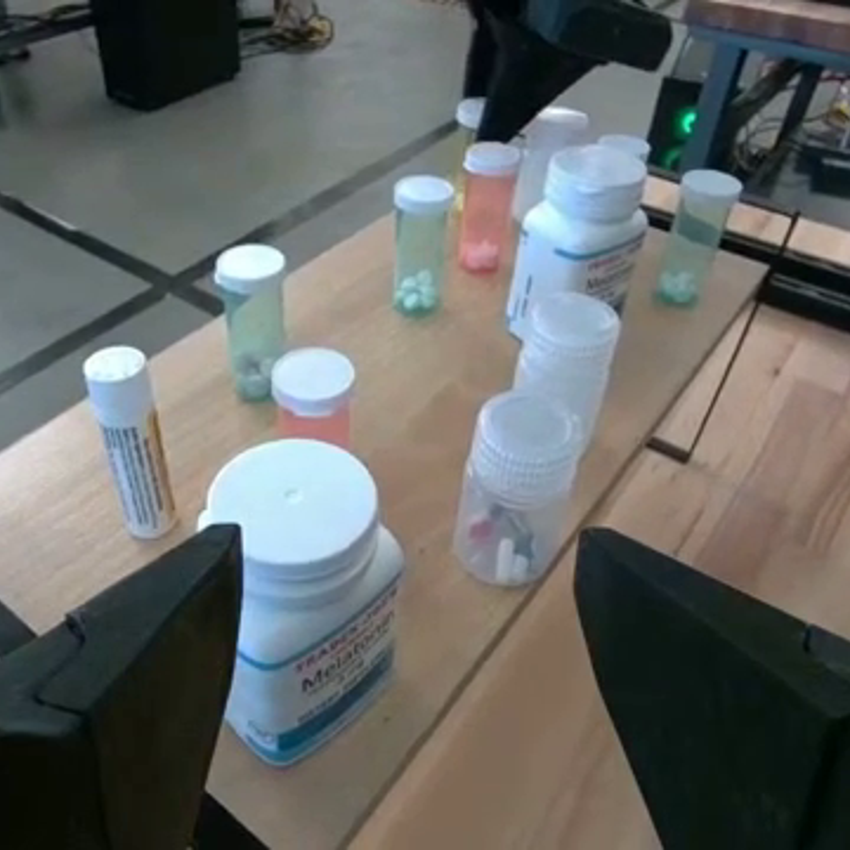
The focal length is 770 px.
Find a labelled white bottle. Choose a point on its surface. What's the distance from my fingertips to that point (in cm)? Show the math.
Where the fingertips would meet: at (425, 564), depth ≈ 11.0 cm
Labelled white bottle: at (589, 223), depth ≈ 31.1 cm
Forward = object depth − fingertip depth = 31.1 − 11.0 = 20.1 cm
Right of the fingertips ≈ 8.6 cm
Down from the fingertips ≈ -10.4 cm
Straight-line distance = √(forward² + right² + down²) = √(20.1² + 8.6² + (-10.4)²) = 24.2 cm
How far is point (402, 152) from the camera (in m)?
2.86
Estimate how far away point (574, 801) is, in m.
0.35
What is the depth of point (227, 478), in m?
0.18
